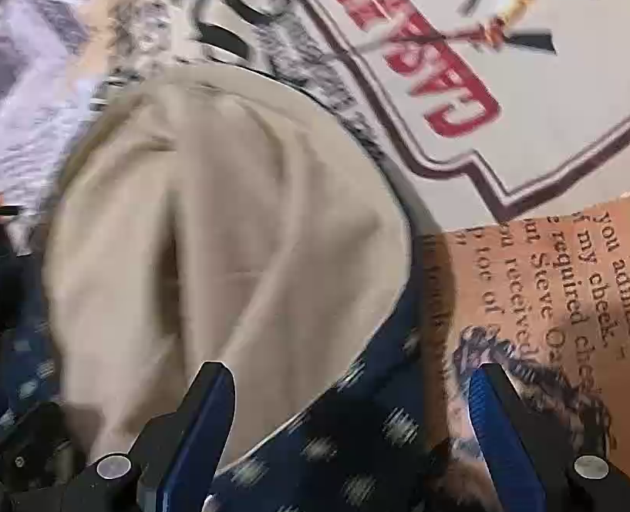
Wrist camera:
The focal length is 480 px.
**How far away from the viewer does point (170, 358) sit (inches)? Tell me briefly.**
Looks like 7.0 inches.

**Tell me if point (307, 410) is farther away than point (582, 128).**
No.

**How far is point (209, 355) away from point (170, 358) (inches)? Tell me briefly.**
Around 0.8 inches, point to point.

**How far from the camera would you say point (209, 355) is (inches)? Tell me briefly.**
6.6 inches from the camera.

